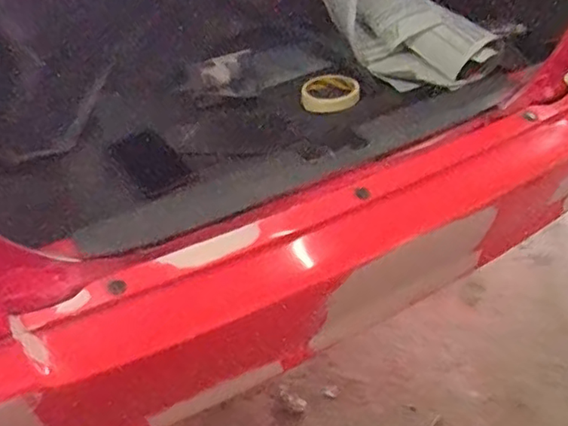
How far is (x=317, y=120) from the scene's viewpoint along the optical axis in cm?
97.8

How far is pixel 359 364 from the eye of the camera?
1527 millimetres

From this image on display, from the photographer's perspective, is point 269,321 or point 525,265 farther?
point 525,265

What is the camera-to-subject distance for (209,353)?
2.183 ft

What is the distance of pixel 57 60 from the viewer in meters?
0.94

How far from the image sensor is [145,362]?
604 mm

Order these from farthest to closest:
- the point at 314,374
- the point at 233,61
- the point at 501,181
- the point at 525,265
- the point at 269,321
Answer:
the point at 525,265 → the point at 314,374 → the point at 233,61 → the point at 501,181 → the point at 269,321

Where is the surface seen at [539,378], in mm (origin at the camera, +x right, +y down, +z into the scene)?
(645, 419, 1488)

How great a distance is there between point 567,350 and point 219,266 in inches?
49.15

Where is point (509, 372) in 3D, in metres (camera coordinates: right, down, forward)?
(0.573, 0.405, 1.498)

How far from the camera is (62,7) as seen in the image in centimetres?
91.2

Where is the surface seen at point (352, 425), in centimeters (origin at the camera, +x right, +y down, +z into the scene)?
(16.5, 51.0, 141.4)

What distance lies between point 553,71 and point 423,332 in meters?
0.85

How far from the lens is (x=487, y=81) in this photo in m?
0.87

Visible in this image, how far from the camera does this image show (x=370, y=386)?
147.5 centimetres

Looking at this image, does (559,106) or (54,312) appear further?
(559,106)

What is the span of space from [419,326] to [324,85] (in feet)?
2.64

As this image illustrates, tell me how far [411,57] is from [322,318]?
551 mm

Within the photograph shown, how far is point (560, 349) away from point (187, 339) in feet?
4.13

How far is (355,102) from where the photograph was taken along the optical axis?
0.99 m

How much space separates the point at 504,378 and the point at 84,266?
3.978 ft

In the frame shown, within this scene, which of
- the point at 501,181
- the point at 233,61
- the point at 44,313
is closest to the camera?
the point at 44,313

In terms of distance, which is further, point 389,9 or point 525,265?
point 525,265
